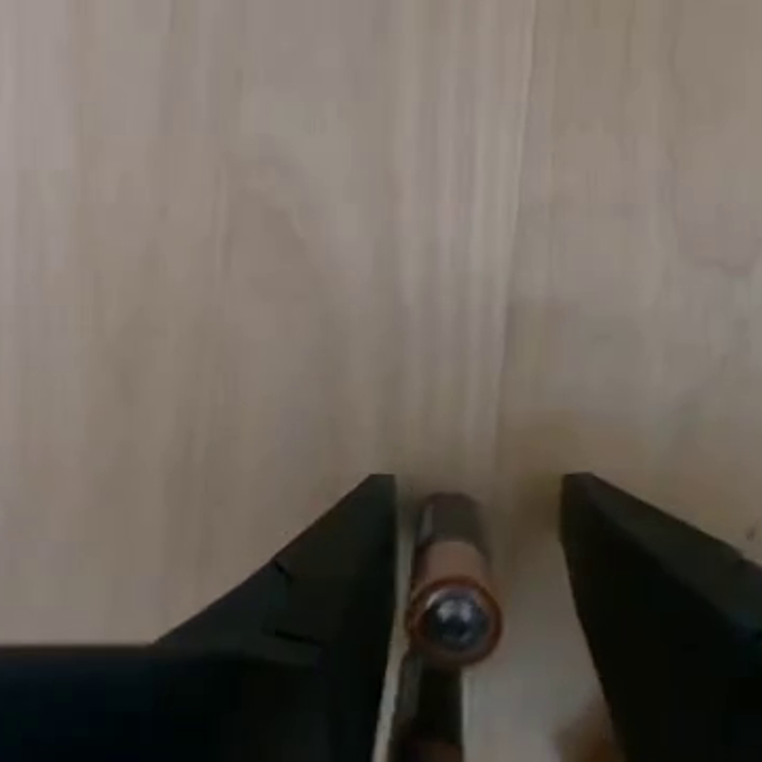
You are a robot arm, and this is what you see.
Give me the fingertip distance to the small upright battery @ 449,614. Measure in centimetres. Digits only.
3.3
